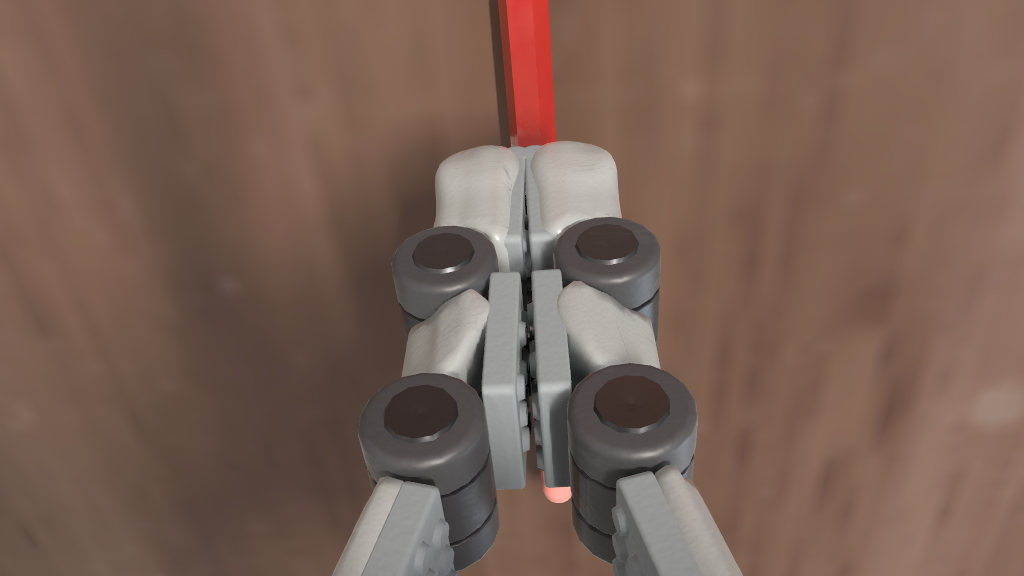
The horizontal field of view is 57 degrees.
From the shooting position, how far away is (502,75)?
0.514 feet

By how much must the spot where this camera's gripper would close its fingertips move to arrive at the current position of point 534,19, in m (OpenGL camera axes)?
(0.001, 0.034, -0.011)

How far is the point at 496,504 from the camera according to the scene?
0.103 meters

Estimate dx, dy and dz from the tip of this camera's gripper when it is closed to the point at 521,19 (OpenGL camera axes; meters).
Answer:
(-0.001, 0.034, -0.011)

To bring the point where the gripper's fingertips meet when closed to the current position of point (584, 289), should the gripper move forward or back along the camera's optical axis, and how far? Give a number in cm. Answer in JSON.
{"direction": "back", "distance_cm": 2.2}

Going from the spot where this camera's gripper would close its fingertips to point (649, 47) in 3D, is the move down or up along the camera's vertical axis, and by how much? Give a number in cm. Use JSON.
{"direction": "up", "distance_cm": 3.3}

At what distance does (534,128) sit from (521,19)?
0.060ft

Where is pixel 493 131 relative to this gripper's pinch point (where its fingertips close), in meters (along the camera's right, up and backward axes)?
(-0.006, 0.021, -0.033)

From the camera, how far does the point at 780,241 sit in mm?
178

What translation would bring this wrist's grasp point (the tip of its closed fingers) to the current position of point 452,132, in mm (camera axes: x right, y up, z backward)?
(-13, 21, -33)

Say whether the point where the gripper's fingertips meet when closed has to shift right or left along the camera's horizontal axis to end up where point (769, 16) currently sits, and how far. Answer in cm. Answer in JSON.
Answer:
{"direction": "right", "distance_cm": 3.8}

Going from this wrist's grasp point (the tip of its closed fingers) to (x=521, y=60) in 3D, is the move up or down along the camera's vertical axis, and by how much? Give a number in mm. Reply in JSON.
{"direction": "up", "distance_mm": 29}

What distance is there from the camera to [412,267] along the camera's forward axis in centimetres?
11.3

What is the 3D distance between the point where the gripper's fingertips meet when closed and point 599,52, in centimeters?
4.2

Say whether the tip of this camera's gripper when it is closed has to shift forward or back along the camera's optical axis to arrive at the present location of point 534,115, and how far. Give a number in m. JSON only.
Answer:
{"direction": "forward", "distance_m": 0.020}

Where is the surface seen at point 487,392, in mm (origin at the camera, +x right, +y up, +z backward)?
(-3, -11, -99)

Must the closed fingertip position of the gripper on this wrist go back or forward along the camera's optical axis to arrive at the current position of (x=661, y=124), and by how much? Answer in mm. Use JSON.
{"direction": "forward", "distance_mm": 32}

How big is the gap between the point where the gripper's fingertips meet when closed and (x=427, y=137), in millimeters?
43
